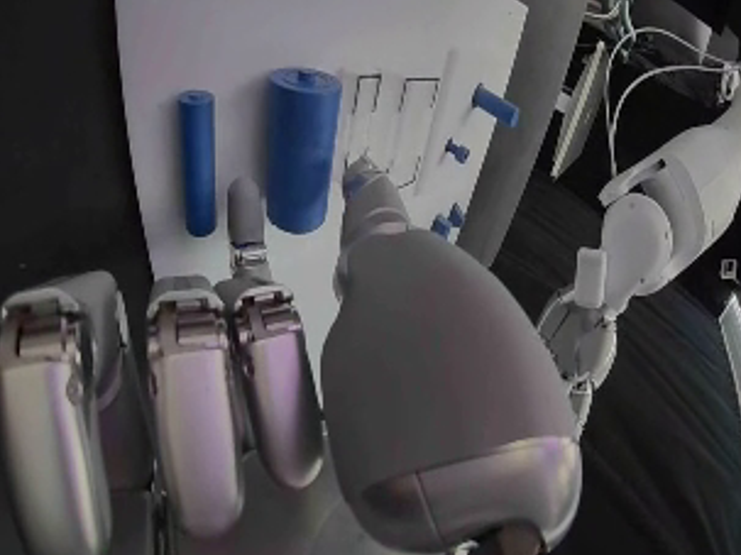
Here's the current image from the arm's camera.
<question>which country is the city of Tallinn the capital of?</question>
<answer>Estonia</answer>
<question>What's the depth to the wide cylinder at <304, 143>? (in m) Leave out the unit.</question>
<answer>0.14</answer>
<question>Would you mind estimating how wide the wide cylinder at <304, 143> is? (in m) Leave out the unit.</question>
<answer>0.03</answer>
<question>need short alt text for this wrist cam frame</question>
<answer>Robot hand reaching over blue cylinders on a white board</answer>
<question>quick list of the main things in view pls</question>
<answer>Robot hand, blue cylinders, small blue pieces, white board, white robot arm, cables</answer>
<question>Camera distance of the thin cylinder at <196, 160>? (in m) Leave out the unit.</question>
<answer>0.12</answer>
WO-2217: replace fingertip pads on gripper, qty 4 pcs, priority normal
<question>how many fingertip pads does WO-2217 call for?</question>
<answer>4 pcs</answer>
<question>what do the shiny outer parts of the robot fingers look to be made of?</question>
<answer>Metal, or a metallic-finish plastic</answer>
